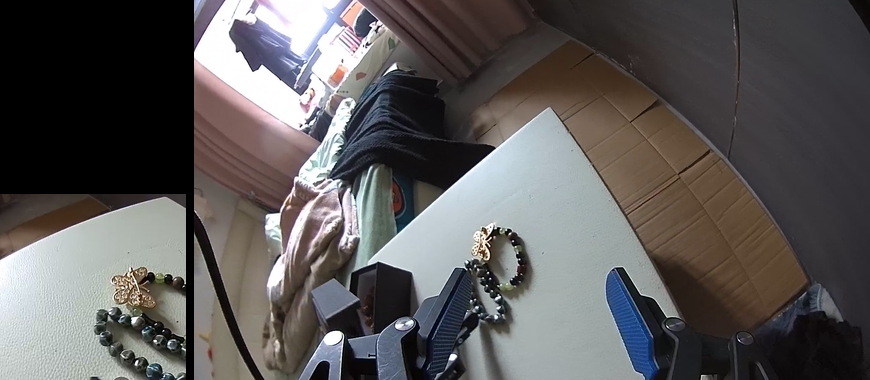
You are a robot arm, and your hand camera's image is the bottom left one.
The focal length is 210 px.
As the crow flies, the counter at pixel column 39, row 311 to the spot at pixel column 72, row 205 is 46 inches.
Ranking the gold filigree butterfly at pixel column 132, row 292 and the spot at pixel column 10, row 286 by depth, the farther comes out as the spot at pixel column 10, row 286.
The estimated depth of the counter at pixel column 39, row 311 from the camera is 6 inches.
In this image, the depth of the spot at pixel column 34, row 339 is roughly 6 inches.
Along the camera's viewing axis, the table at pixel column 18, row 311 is 7 inches out.
